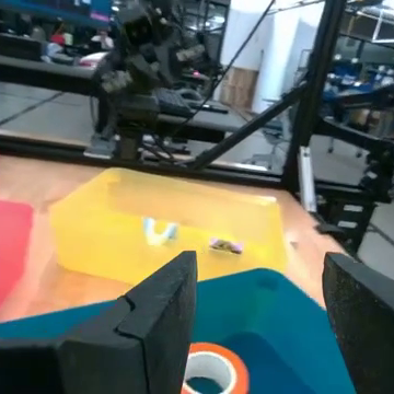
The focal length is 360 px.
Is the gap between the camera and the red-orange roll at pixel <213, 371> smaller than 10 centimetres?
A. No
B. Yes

A

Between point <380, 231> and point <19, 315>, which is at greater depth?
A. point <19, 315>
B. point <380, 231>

B

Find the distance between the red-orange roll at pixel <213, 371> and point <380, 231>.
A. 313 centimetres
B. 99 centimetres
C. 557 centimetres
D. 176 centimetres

A

